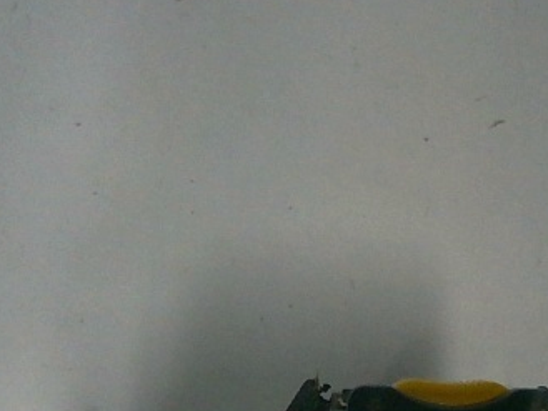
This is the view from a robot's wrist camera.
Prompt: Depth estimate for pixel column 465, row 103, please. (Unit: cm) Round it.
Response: 12

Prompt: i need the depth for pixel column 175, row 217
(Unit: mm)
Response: 119

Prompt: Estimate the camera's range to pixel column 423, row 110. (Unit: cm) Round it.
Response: 12

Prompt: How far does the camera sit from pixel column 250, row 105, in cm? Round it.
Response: 12

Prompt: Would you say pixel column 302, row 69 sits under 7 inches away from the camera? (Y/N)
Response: Y

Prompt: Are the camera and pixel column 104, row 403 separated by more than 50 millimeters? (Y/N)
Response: Y

